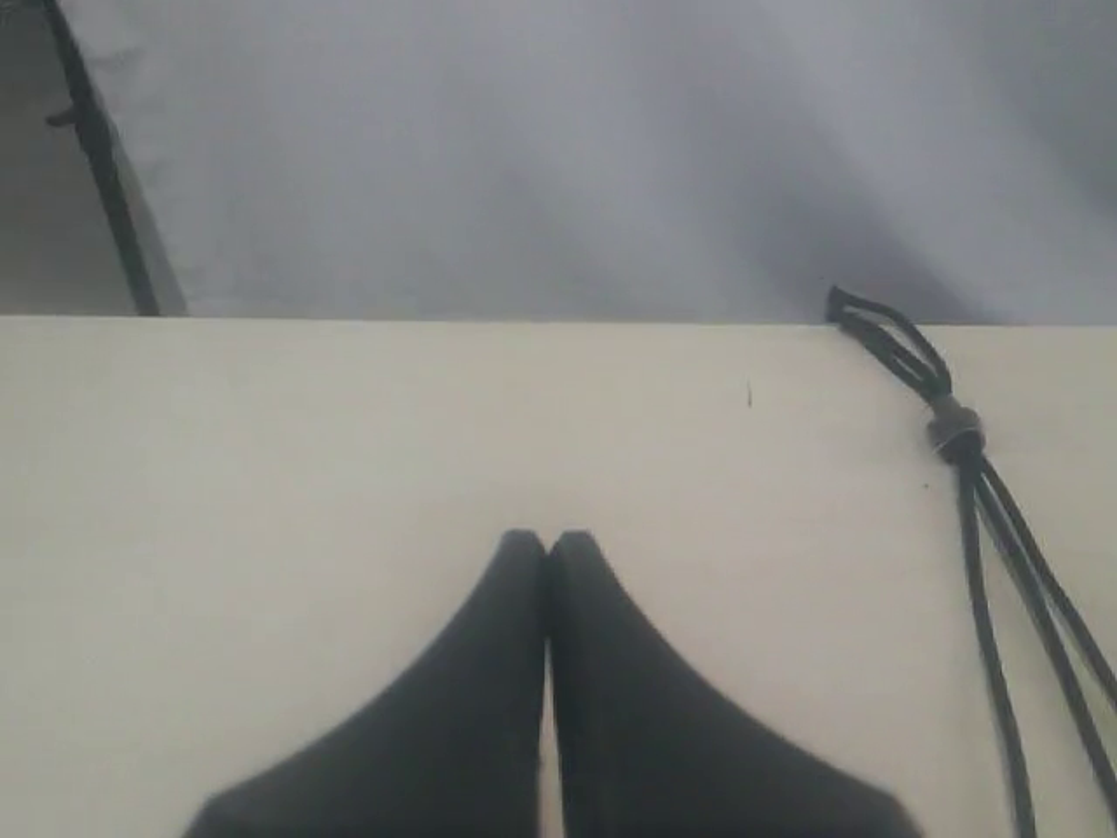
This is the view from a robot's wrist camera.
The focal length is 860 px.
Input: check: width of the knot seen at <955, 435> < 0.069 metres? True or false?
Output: true
